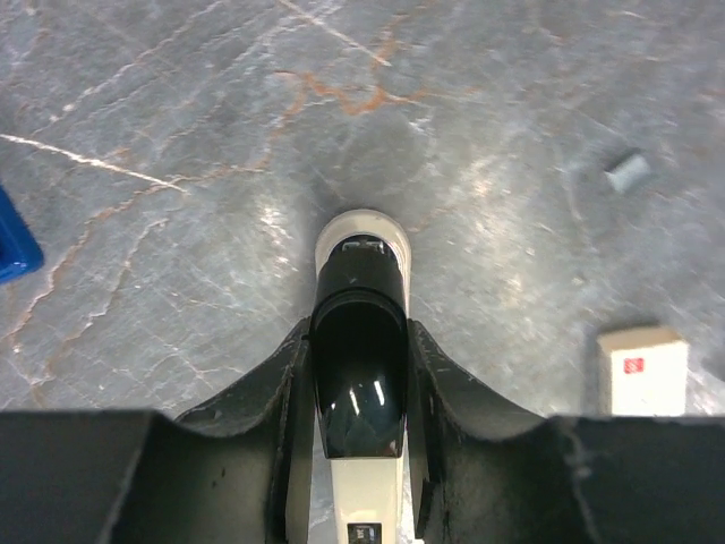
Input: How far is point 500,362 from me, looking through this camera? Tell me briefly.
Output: 0.199 meters, roughly.
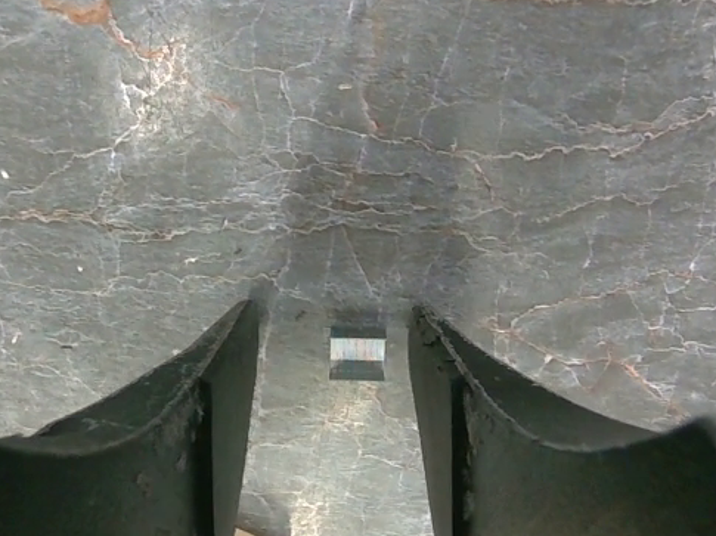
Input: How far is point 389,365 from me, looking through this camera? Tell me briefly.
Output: 0.159 meters, roughly.
